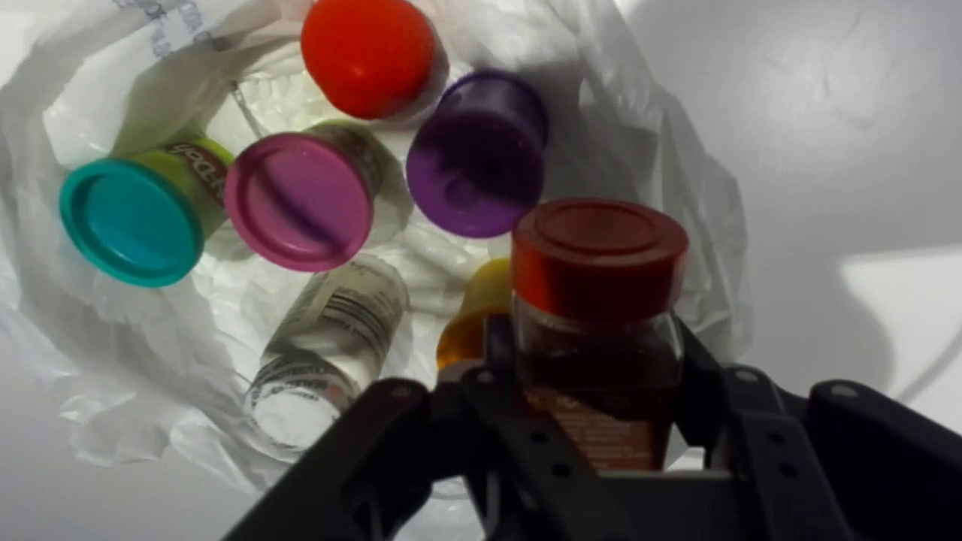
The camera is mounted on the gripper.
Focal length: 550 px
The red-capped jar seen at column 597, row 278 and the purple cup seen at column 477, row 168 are 0.068m apart.
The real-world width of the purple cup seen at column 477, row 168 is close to 0.043m.
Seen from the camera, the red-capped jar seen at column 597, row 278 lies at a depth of 0.124m.
